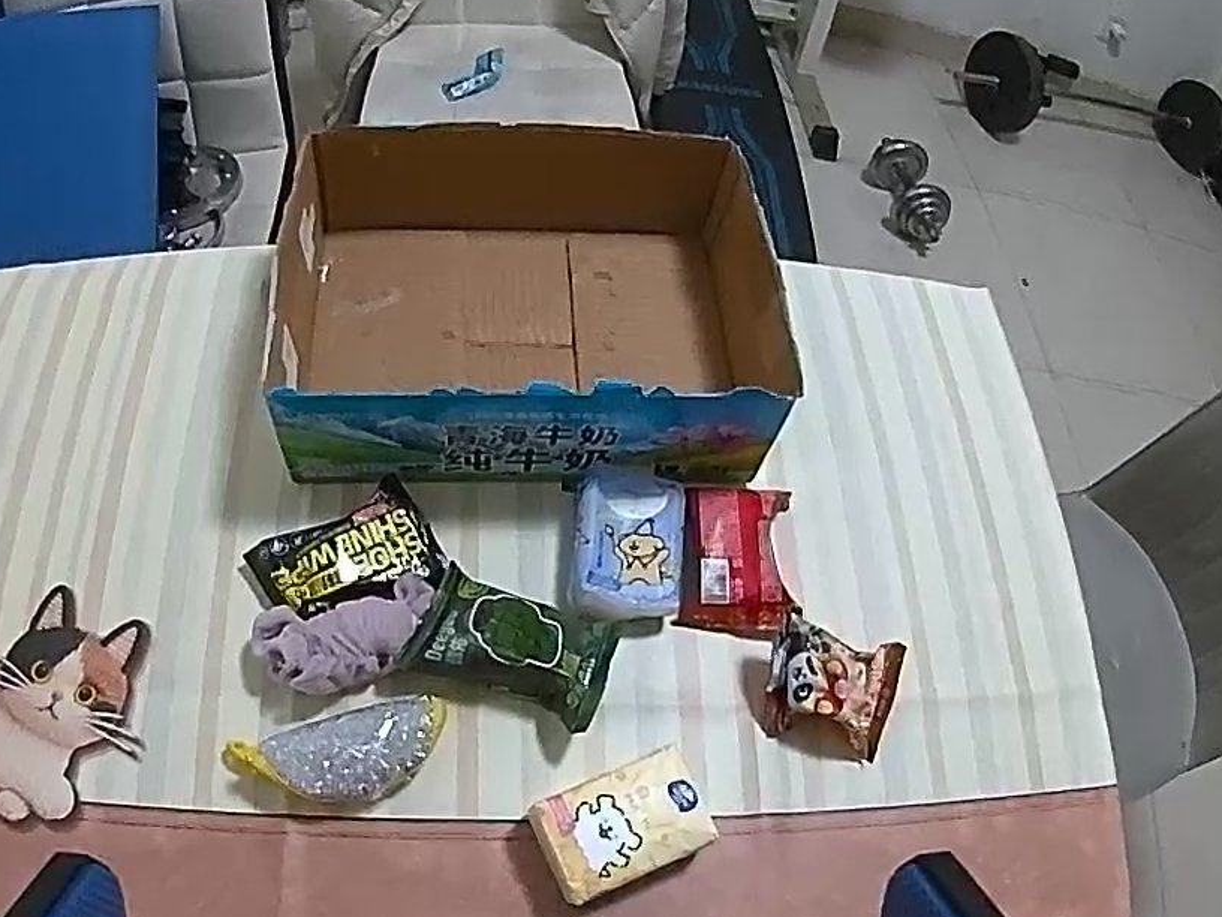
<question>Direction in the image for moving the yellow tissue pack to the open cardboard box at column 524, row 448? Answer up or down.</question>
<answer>up</answer>
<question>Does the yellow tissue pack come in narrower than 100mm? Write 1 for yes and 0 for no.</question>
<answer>1</answer>
